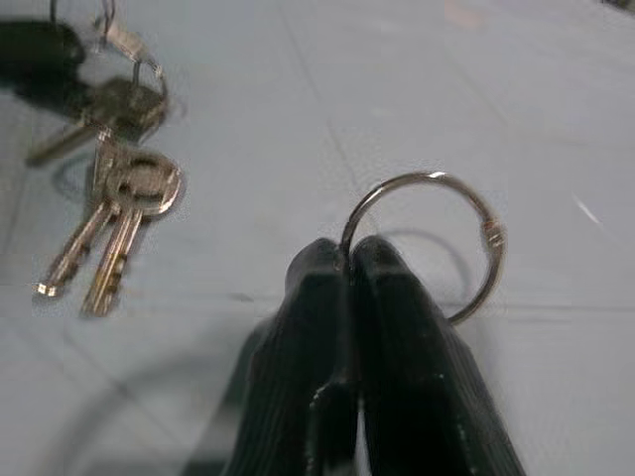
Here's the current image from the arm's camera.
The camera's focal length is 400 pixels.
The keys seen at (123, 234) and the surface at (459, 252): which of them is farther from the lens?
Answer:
The more distant is the surface at (459, 252).
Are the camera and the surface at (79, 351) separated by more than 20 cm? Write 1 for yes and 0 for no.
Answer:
0
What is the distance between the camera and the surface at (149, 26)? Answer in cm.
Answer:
Somewhere near 19 cm.
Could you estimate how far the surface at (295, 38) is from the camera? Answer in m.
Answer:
About 0.23 m from the camera.
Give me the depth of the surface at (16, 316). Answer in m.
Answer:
0.10 m.
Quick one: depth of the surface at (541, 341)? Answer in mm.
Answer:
It's about 133 mm away.
